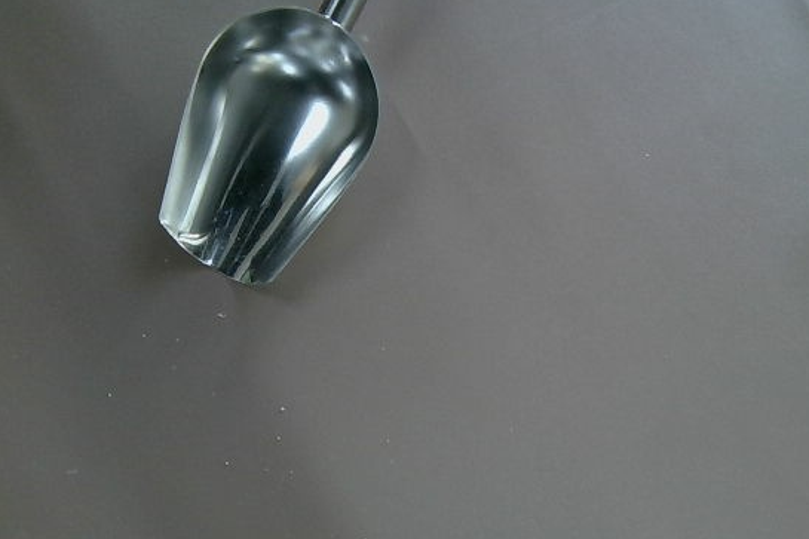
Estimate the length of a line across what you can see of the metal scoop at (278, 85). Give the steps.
Physical size ≈ 9.3 cm
Endpoints: (203, 57), (376, 123)
Apparent size = √((376 - 203)² + (123 - 57)²) = 185 px
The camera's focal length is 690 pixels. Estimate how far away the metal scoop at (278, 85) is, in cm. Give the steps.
Depth = focal length × physical size / apparent size = 690 × 9.3 / 185 = 34.7 cm
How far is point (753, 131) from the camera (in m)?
0.40
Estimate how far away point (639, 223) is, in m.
0.40
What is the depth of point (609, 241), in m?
0.39
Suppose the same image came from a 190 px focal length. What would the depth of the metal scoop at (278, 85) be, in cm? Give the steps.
Depth = focal length × physical size / apparent size = 190 × 9.3 / 185 = 9.6 cm
